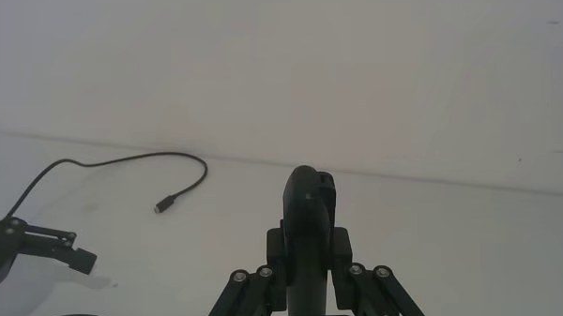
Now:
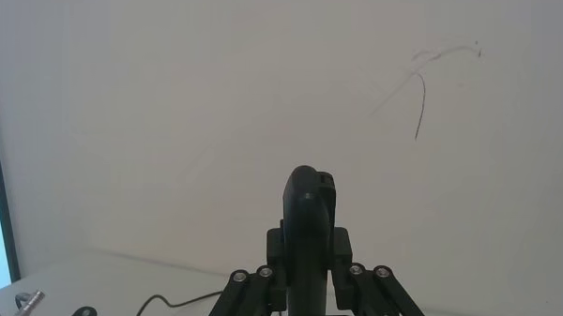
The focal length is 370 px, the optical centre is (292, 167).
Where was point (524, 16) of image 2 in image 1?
out of view
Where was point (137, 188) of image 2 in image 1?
[39, 46]
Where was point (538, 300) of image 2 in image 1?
[512, 158]
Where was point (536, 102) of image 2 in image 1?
out of view
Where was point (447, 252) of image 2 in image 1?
[418, 107]
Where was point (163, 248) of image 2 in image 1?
[85, 122]
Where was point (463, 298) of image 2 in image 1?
[431, 161]
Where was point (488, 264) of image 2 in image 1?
[463, 120]
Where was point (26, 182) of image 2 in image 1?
out of view
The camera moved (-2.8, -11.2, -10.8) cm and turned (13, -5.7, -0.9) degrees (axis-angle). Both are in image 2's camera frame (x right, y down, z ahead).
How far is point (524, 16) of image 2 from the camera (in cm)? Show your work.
Match in image 1: out of view, so can't triangulate
Depth ≈ 53.8 cm
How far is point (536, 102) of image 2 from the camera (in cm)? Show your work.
Match in image 1: out of view, so can't triangulate
Depth ≈ 55.8 cm
